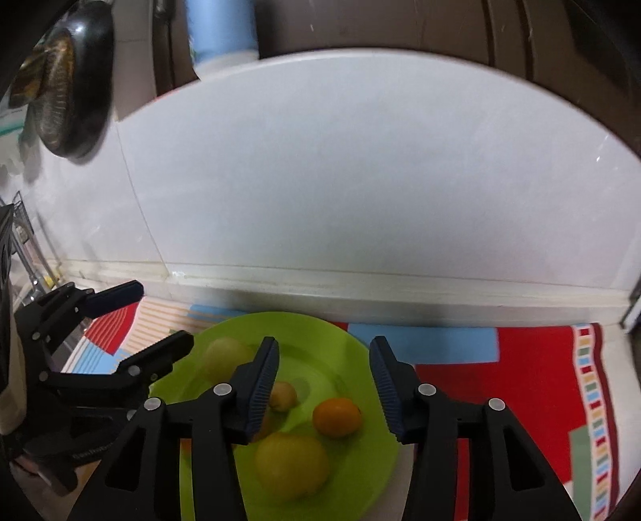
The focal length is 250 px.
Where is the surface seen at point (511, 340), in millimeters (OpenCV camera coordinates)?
(195, 67, 196)

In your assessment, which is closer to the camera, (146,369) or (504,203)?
(146,369)

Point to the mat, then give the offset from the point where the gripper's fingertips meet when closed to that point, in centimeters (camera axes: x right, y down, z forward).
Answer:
[500,368], offset (17.0, 5.3, 5.2)

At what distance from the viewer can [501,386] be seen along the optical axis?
170 mm

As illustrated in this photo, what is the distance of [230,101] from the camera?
0.140 metres

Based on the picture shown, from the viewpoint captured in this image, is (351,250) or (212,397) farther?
(351,250)

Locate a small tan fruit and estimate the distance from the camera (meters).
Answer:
(282, 396), 0.181 meters

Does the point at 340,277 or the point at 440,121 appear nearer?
the point at 440,121

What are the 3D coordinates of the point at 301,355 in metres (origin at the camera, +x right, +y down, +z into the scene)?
(-0.021, 0.073, 0.217)

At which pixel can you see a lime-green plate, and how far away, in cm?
(353, 348), 21.0 cm

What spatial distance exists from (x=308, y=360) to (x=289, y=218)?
126 millimetres

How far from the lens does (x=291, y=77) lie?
0.126m

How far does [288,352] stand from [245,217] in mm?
130

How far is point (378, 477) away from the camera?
123 millimetres

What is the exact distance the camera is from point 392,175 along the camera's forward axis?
163mm

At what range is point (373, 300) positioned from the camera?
0.737 feet

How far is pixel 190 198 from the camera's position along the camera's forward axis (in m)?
0.201

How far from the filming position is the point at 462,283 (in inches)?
8.28

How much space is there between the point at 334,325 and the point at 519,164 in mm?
224

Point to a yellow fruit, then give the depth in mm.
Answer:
(290, 465), 113 mm

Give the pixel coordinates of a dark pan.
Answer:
[67, 92]

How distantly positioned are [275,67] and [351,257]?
16.8 centimetres

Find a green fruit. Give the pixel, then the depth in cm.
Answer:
[224,356], 17.9 cm
